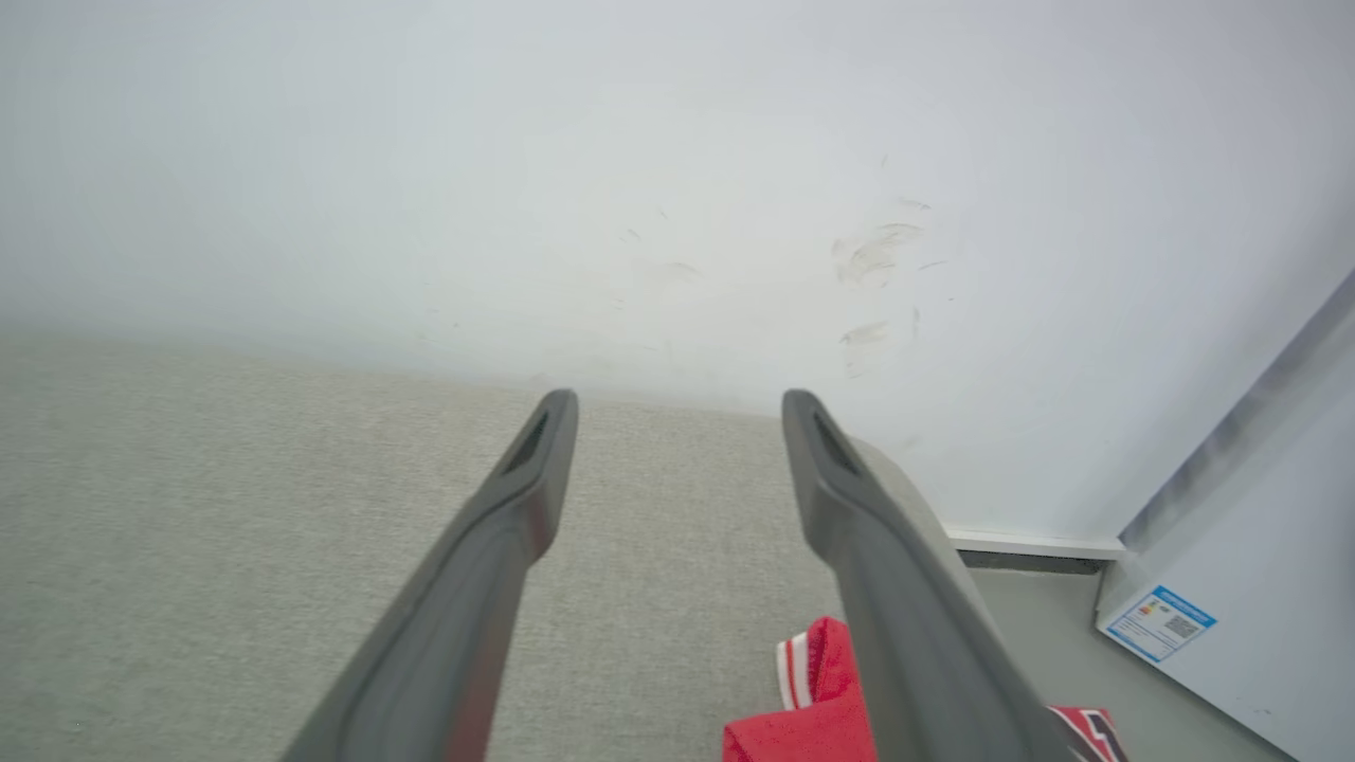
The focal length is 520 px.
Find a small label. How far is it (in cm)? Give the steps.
Position in the image: (1157, 626)
Edge pixels: (1142, 600), (1180, 648)
Size in pixels = sqrt((1180 - 1142)^2 + (648 - 600)^2) = 61 px
Real size ≈ 8.2 cm
Depth = focal length * real size / size in pixels = 520 * 8.2 / 61 = 69.9 cm
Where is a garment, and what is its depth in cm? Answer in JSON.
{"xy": [810, 724], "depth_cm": 21.4}
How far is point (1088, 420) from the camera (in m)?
0.637
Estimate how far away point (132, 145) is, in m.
0.452
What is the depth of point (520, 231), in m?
0.501
